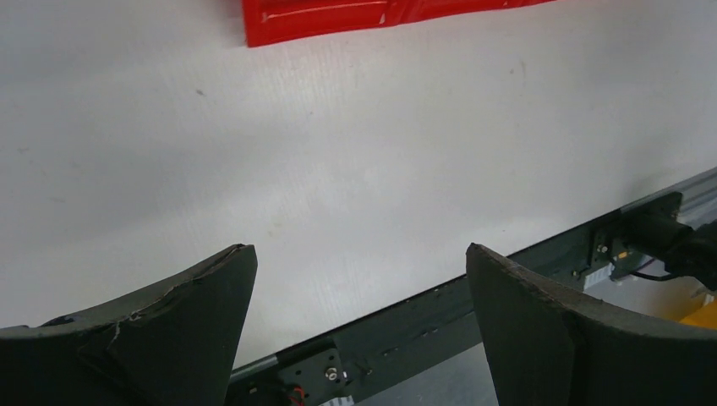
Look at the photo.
Question: How far ahead along the tool axis is the red tray at pixel (280, 20) from the TCP?
a: 104mm
b: 173mm
c: 478mm
d: 287mm
Answer: b: 173mm

Question: Would lining up on the red tray at pixel (280, 20) mean heading right?
a: No
b: Yes
Answer: a: No

